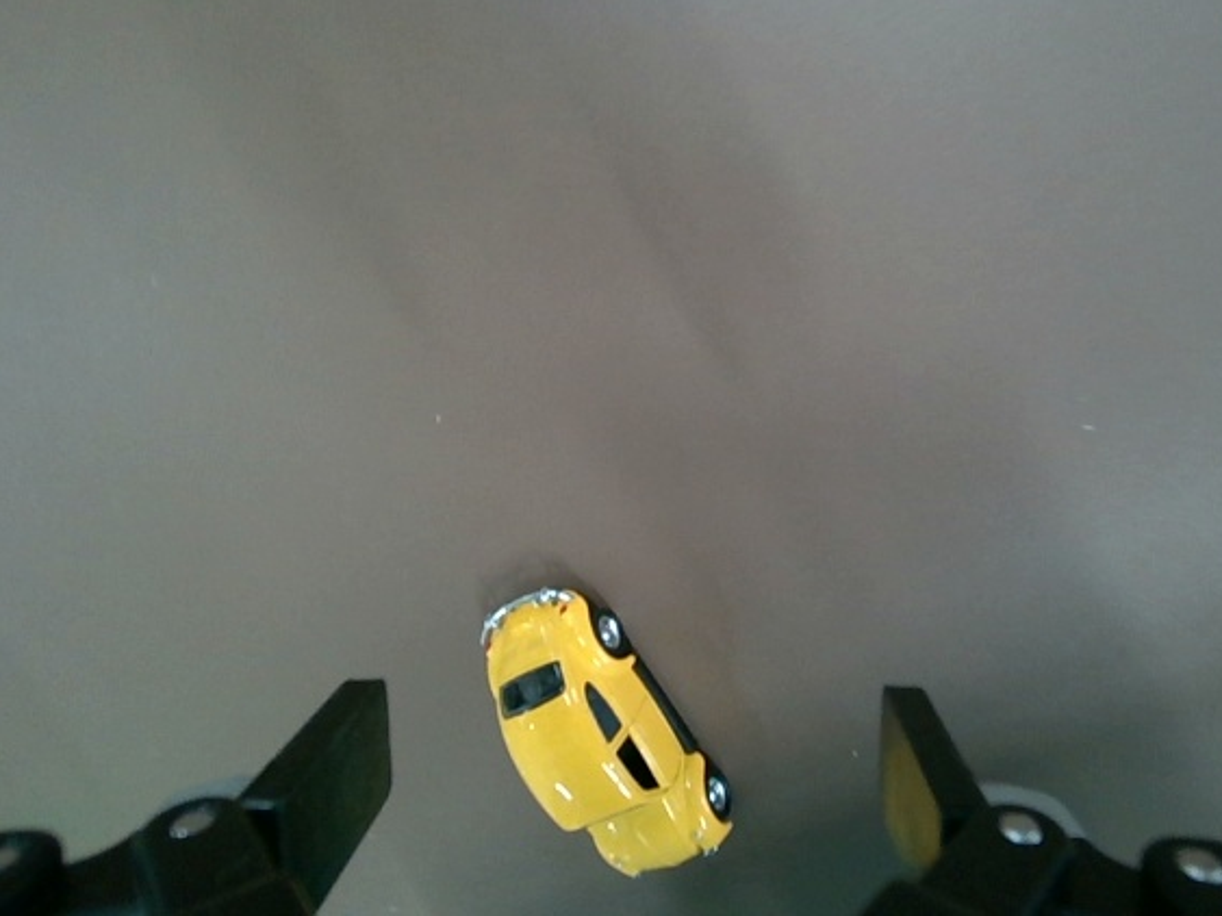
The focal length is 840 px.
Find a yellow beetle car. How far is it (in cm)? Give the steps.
Pixel: (597, 741)
Edges: (506, 604), (681, 863)
Span in pixels = √((681 - 506)² + (863 - 604)²) = 313 px
Real span ≈ 10.3 cm
Distance = focal length · real span / span in pixels = 840 · 10.3 / 313 = 27.6 cm
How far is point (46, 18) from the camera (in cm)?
27.6
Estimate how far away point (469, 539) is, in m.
0.290
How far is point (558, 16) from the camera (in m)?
0.241
